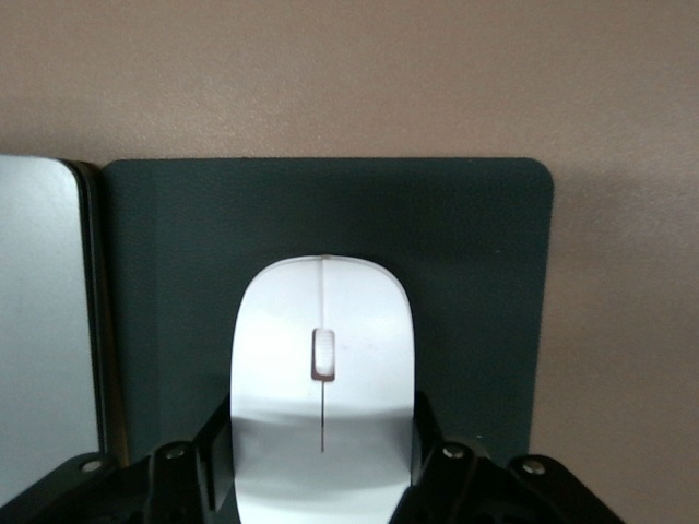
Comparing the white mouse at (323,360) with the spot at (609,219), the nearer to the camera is the white mouse at (323,360).
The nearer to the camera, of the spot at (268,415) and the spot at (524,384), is the spot at (268,415).
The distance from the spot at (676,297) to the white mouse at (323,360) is 5.2 inches.
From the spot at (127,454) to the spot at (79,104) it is 5.4 inches.
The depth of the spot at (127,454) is 6.8 inches.
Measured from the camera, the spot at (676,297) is 6.1 inches away.
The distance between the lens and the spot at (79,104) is 5.8 inches.
